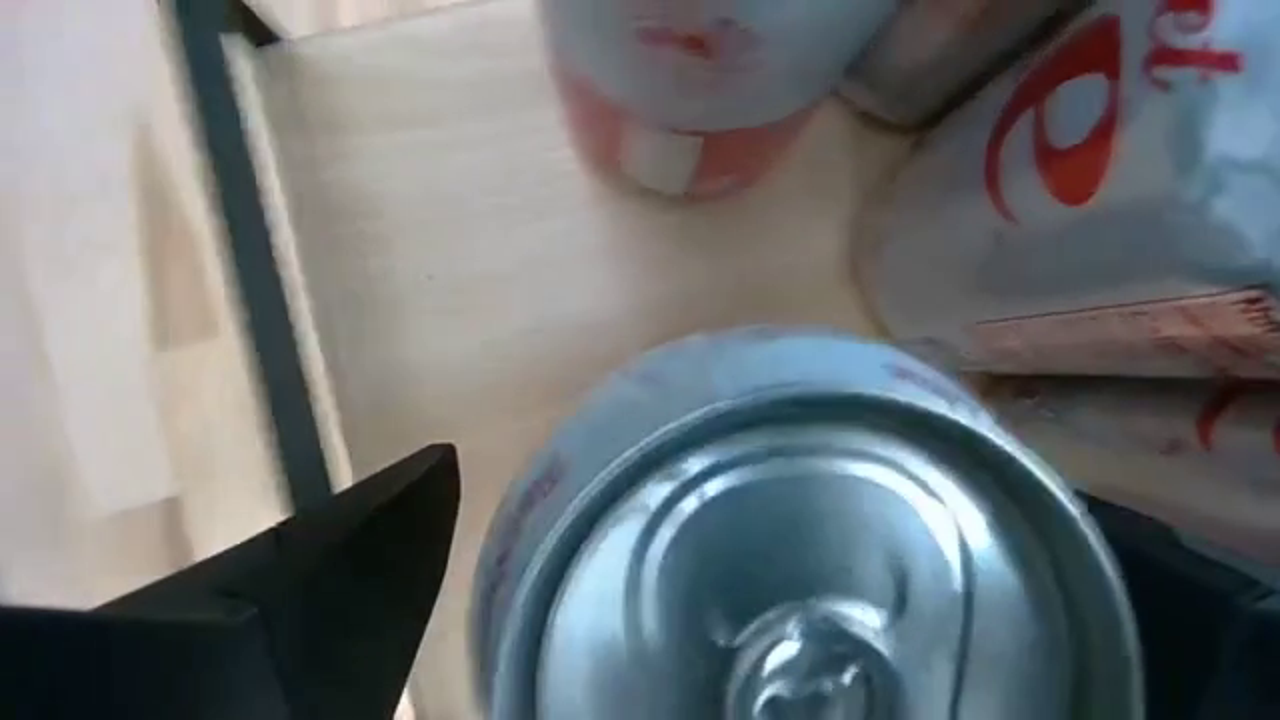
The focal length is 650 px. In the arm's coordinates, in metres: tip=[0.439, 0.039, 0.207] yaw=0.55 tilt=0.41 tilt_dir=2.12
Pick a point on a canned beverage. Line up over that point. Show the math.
Canned beverage: at (801, 541)
Going straight down, the gripper lands at: (715, 469)
Gap right in the image ≈ 0.004 m
Gap up in the image ≈ 0.000 m
Image right, in the arm's axes = (cos(yaw), sin(yaw)) = (cos(0.55), sin(0.55)) = (0.853, 0.523)
Image up, in the arm's axes = (-sin(yaw), cos(yaw)) = (-0.523, 0.853)
Move = gap right × image right + gap up × image up = 0.004 × (0.853, 0.523) + 0.000 × (-0.523, 0.853) = (0.003, 0.002) m
Target = tip + move = (0.439, 0.039) + (0.003, 0.002) = (0.442, 0.041) m
Distance to move = √(0.003² + 0.002²) = 0.004 m
Already lined up (within 0.02 m)? 0.004 < 0.02, so yes
